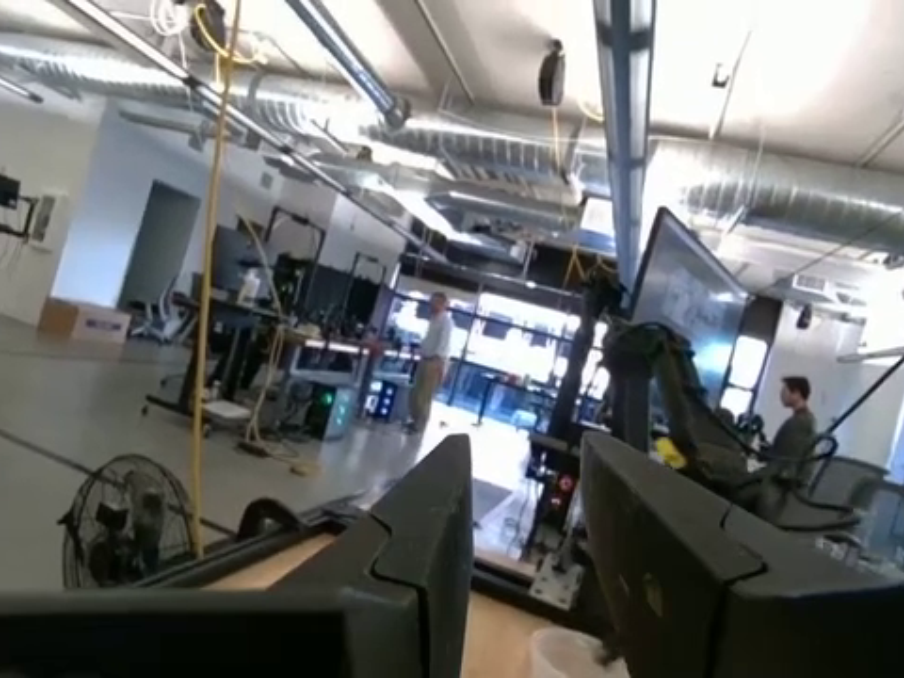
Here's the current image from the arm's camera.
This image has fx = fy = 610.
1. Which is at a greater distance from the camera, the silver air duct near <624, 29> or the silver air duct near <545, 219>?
The farther one is the silver air duct near <545, 219>.
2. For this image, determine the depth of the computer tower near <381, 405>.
It's roughly 550.5 centimetres from the lens.
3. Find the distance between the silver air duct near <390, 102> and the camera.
It's roughly 410.1 centimetres from the lens.
